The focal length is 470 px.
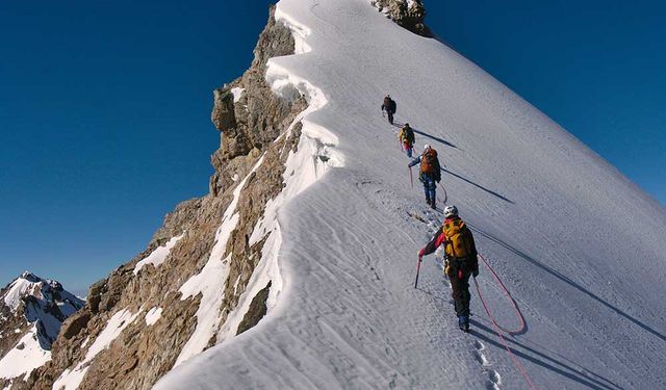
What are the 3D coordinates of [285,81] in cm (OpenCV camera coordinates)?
(-254, -609, 2509)

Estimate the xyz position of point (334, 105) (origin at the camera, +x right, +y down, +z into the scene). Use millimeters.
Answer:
(70, -3994, 20844)

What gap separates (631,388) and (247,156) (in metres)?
27.0

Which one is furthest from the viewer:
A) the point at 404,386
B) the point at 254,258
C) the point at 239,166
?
the point at 239,166

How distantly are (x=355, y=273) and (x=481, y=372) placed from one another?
266 cm

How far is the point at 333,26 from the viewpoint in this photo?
36406mm

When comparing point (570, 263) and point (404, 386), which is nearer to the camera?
point (404, 386)

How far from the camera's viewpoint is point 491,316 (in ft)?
26.4

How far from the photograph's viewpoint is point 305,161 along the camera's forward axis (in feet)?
54.6

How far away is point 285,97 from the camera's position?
2566 centimetres

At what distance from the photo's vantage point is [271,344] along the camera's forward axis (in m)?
5.84

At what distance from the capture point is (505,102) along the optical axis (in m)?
33.7

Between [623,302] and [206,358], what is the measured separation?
11.2 metres

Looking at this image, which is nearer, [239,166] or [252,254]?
[252,254]

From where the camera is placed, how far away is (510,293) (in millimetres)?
9266

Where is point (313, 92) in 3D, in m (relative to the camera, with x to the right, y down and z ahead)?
(-0.95, -5.08, 23.03)

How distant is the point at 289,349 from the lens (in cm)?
585

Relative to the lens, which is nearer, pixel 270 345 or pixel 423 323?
pixel 270 345

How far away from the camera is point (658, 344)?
33.9 ft

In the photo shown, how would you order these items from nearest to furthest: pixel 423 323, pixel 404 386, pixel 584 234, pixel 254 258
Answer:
1. pixel 404 386
2. pixel 423 323
3. pixel 254 258
4. pixel 584 234

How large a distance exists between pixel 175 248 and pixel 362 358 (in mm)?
27197

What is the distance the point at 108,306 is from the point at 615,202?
32781mm

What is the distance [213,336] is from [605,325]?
373 inches
